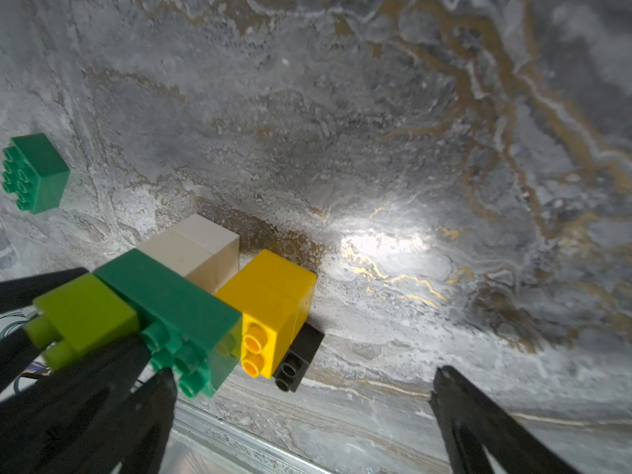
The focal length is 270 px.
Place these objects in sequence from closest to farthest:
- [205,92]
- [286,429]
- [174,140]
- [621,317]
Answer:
[621,317] → [205,92] → [174,140] → [286,429]

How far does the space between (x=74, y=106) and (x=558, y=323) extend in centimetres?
26.7

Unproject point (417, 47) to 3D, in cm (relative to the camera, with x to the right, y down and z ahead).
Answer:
(3.0, -5.2, 7.8)

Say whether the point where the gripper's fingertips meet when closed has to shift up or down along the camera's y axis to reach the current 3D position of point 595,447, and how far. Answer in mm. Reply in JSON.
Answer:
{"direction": "down", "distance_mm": 28}

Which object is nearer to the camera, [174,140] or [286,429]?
[174,140]

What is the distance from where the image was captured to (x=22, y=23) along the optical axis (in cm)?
15.0

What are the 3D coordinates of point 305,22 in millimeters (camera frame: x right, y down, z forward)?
(-4, -67, 88)

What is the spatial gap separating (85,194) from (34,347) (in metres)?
0.138

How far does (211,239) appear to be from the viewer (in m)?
0.135

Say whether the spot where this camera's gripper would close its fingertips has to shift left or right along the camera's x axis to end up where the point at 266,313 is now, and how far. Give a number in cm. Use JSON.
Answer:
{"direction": "left", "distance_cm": 1.8}

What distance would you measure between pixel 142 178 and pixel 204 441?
310 millimetres

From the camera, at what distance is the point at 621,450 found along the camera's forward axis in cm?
10.4

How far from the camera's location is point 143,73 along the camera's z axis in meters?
0.126

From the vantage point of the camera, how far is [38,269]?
335 mm

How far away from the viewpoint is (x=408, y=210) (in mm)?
100

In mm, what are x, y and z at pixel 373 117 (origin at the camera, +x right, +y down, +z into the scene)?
(20, -39, 91)

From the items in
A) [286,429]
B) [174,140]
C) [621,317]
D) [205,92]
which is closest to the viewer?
[621,317]

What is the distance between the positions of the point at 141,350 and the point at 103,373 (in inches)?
0.49

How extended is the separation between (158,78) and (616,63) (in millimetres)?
162

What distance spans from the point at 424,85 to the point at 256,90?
6.3cm

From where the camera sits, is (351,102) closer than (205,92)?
Yes

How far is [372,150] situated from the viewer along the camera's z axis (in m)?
0.096

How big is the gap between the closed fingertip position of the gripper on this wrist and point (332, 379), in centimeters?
7.5

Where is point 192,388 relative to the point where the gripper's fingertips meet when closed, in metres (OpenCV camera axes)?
(-0.043, 0.003, 0.001)

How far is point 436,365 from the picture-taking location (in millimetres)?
125

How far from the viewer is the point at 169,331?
98 millimetres

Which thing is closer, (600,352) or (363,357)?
(600,352)
